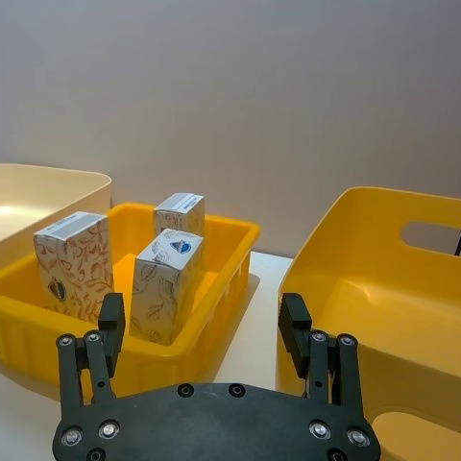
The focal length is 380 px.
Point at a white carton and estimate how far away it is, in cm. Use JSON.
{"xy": [73, 247], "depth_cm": 30.7}
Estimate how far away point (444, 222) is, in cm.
38.1
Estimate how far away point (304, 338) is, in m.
0.15
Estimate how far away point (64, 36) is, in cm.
52.1
